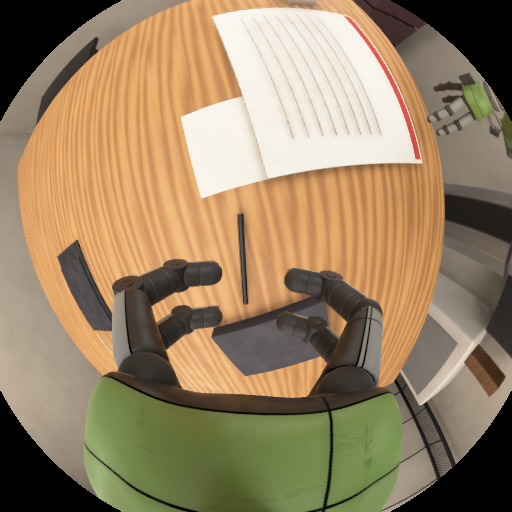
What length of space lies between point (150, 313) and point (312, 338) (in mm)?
98

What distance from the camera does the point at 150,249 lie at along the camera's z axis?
336mm

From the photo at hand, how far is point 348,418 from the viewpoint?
2.0 cm

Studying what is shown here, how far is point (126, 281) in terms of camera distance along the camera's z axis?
0.069 meters

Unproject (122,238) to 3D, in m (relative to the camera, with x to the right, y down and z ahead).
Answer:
(-0.316, -0.041, 0.327)

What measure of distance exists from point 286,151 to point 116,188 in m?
0.372

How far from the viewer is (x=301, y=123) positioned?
23.8 cm

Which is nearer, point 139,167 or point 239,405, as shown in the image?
point 239,405

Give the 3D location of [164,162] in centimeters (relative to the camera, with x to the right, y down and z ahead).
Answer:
(-17.9, -18.3, 27.4)

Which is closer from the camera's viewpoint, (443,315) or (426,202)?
(426,202)

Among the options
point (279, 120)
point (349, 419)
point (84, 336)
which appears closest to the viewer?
point (349, 419)

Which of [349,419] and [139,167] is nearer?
[349,419]

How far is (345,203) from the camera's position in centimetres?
29.9

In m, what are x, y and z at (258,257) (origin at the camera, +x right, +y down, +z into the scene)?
(0.005, 0.003, 0.339)

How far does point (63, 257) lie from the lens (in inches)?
13.43

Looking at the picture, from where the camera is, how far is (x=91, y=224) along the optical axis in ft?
1.026

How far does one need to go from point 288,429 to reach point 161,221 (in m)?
0.370

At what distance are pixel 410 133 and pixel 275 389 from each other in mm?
891

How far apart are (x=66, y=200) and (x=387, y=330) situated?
1105 mm

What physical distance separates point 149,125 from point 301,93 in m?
0.309

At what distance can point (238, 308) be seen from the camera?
1.252ft

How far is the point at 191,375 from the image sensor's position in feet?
1.629

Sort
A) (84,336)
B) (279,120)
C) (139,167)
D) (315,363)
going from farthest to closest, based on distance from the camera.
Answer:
(84,336) → (315,363) → (139,167) → (279,120)
